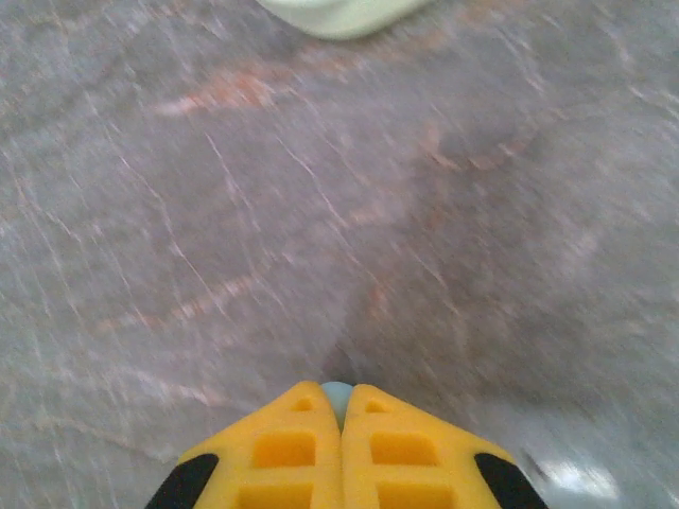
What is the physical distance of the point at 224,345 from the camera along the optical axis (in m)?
0.113

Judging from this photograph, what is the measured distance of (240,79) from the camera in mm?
100

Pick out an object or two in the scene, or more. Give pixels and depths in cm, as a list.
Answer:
- tiny pale bluish earbud (337,397): 8.5 cm
- grey stone-patterned table (212,212): 10.8 cm

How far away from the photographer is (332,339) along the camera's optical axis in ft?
0.340

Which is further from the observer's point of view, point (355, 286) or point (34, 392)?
point (34, 392)

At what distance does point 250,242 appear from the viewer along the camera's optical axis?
0.106 metres

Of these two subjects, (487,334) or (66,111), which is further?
(66,111)

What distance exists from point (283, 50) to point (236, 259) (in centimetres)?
5.2

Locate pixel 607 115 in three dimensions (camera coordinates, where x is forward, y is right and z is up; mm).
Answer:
(80, 51, 26)

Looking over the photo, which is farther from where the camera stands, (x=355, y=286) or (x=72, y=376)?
(x=72, y=376)

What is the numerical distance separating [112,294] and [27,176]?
1.77 inches

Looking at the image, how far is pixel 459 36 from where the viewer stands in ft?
0.278

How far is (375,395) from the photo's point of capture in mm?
84

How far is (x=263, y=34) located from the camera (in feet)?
0.316

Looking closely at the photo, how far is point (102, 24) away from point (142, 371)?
0.097 metres

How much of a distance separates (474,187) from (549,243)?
0.063 ft

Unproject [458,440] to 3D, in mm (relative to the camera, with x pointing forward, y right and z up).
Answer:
(67, 19, -31)

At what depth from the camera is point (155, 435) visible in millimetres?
126
